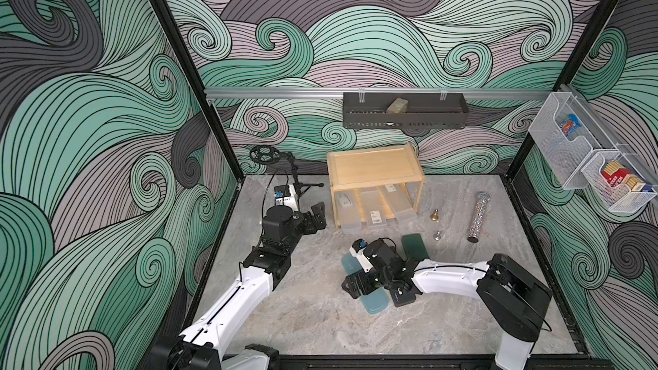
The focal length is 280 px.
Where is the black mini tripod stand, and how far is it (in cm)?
(262, 154), 95.0 cm
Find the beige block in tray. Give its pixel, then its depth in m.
(398, 105), 0.928 m
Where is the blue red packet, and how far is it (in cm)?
(569, 125), 85.2 cm
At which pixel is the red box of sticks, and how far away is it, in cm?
(615, 174), 67.5 cm
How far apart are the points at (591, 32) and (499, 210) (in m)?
0.615
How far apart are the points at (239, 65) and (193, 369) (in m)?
0.868
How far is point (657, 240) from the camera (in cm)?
65.9
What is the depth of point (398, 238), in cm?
103.3
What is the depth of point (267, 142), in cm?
115.0
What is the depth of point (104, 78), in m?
0.624
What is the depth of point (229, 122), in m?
1.080
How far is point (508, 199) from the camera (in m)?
1.171
